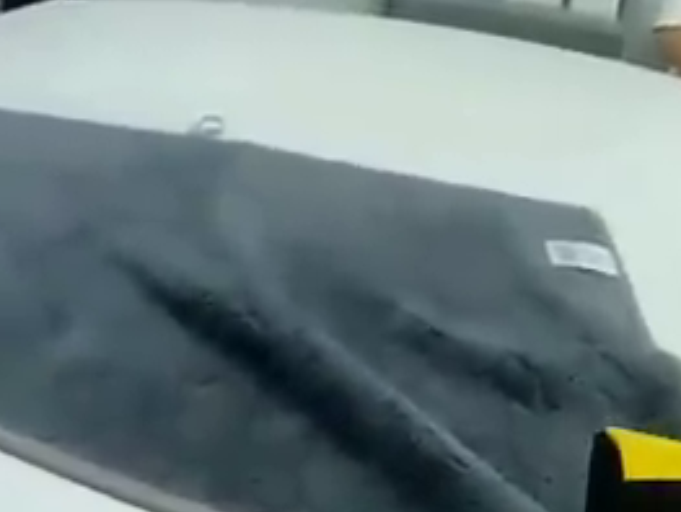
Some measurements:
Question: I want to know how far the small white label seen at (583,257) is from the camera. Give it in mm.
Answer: 362

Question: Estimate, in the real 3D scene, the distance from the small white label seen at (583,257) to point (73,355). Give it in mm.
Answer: 327

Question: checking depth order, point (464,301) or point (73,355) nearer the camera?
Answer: point (73,355)

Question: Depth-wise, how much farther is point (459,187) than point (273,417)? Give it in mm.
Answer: 201

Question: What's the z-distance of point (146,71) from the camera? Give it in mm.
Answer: 648

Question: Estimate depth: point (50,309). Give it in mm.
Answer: 266

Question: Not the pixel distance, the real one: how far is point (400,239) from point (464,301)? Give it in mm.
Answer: 71

